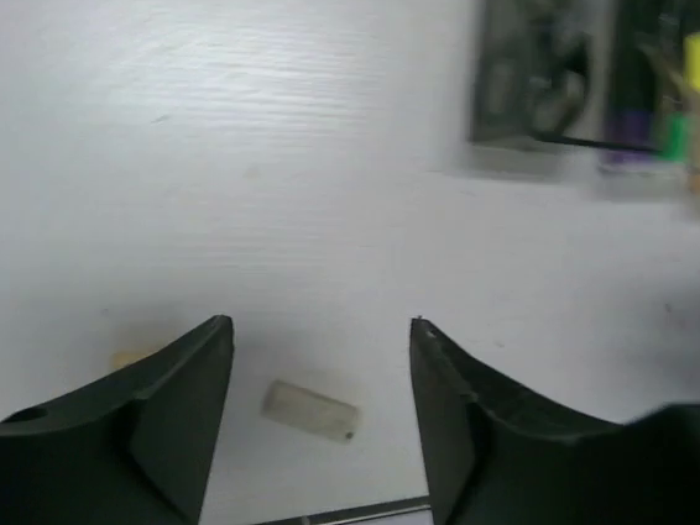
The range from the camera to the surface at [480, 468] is 7 cm.
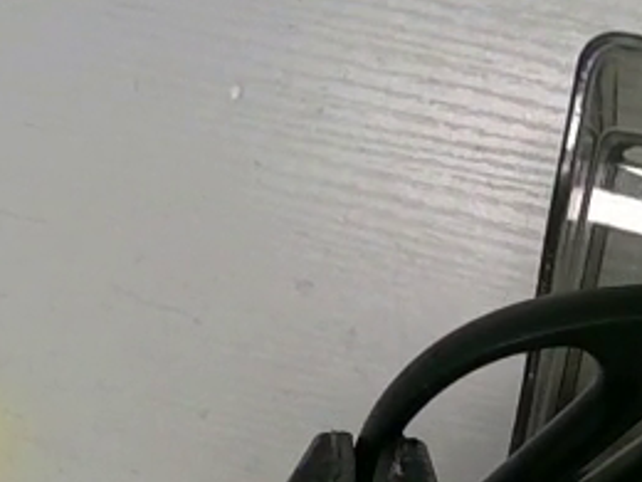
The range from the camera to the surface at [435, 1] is 25 cm.
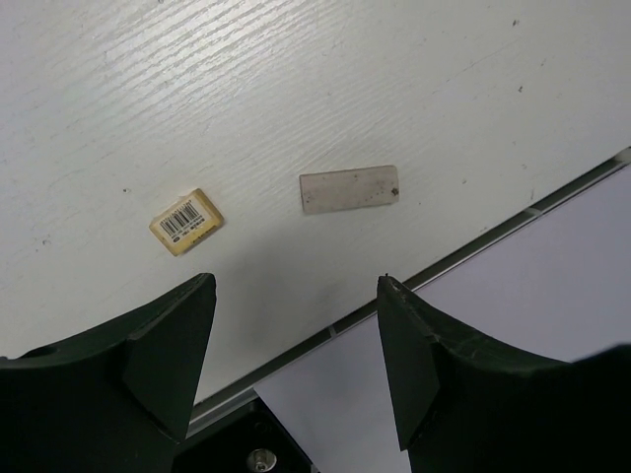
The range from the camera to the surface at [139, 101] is 20 cm.
